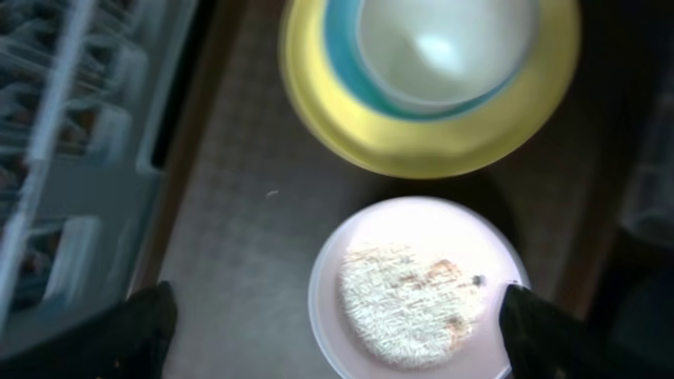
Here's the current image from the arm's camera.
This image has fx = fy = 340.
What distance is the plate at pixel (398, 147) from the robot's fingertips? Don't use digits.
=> sixteen centimetres
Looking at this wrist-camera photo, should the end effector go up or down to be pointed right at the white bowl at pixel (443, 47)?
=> up
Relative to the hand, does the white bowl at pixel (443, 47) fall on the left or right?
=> right
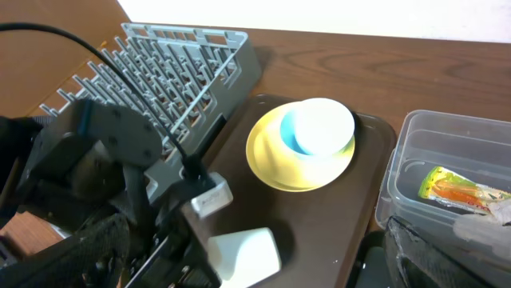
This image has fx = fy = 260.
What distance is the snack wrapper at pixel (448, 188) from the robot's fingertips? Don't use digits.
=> thirty-five centimetres
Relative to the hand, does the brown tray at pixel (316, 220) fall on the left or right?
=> right
